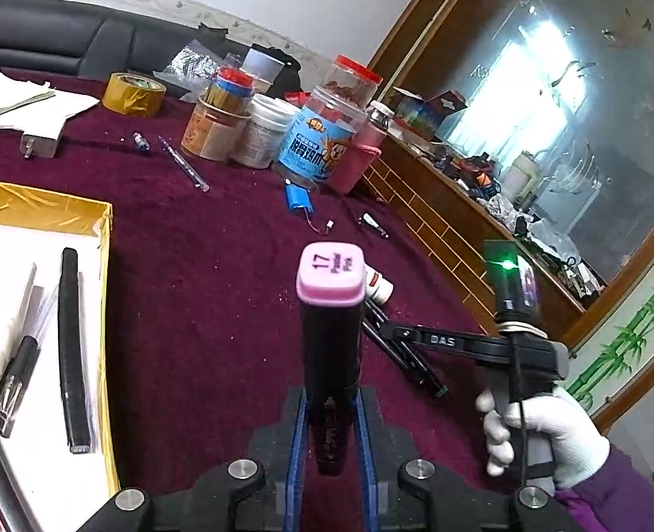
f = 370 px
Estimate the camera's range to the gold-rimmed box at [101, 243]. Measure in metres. approx. 0.238 m
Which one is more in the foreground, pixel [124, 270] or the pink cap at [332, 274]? the pink cap at [332, 274]
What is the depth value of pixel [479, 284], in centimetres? approx. 110.1 cm
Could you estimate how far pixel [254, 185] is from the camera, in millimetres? approx. 531 mm
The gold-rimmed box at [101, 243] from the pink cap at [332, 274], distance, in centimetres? approx. 23.2 cm
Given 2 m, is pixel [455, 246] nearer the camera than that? yes
